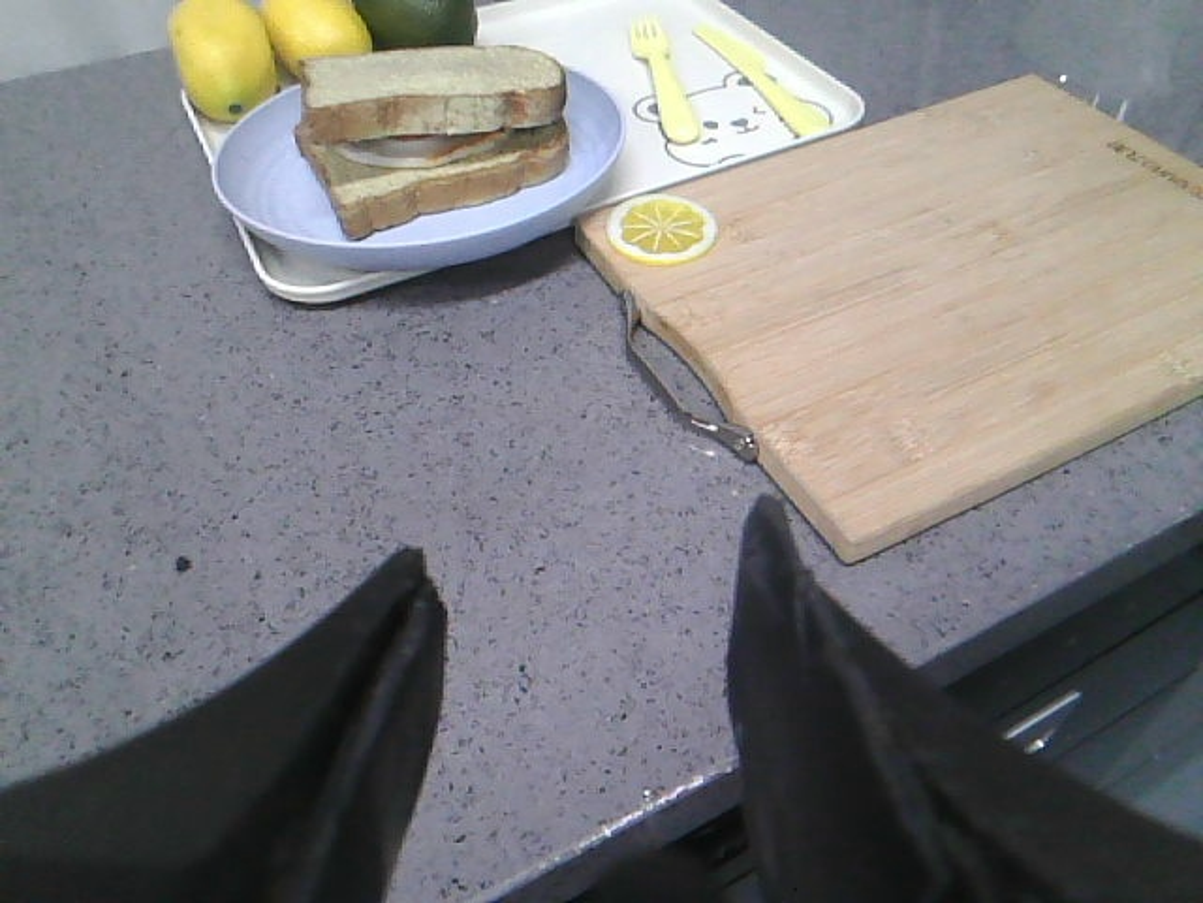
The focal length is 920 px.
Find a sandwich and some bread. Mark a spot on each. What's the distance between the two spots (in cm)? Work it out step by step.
Sandwich: at (423, 130), depth: about 46.7 cm
Bread: at (423, 89), depth: about 47.0 cm
Offset in the image plane: about 2.2 cm
Depth offset = 47.0 - 46.7 = 0.3 cm
Distance = sqrt(offset in the image plane^2 + depth offset^2) = sqrt(2.2^2 + 0.3^2) = 2.2 cm
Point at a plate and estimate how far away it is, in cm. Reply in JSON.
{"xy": [265, 183], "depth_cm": 52.1}
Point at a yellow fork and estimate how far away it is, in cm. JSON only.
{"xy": [649, 42], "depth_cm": 65.3}
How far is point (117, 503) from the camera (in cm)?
38.2
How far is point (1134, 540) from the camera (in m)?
0.361
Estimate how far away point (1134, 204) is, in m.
0.491
